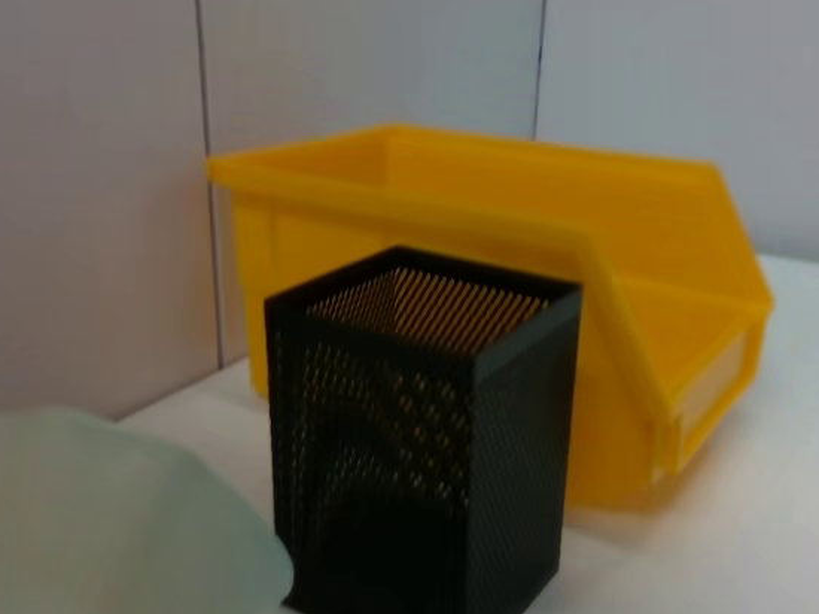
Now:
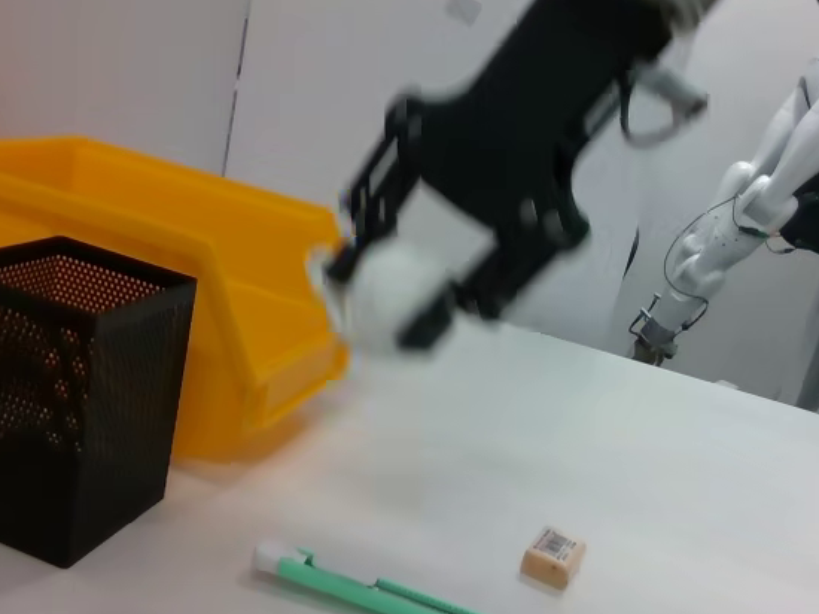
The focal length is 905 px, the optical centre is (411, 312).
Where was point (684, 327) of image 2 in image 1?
out of view
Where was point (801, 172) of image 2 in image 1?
out of view
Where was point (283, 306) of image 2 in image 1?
[660, 296]
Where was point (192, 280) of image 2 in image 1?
[577, 287]
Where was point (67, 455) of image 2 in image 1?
[448, 544]
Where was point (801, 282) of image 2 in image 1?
out of view
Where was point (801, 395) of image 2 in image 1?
out of view
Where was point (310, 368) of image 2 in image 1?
[719, 380]
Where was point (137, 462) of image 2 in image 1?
[528, 536]
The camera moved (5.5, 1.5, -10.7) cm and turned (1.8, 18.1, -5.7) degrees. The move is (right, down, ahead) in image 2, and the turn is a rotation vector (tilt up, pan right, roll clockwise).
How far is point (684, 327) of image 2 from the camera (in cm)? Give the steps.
In image 1: out of view, so can't triangulate
Depth ≈ 195.4 cm
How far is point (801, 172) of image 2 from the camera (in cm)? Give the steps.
In image 1: out of view, so can't triangulate
Depth ≈ 180.9 cm
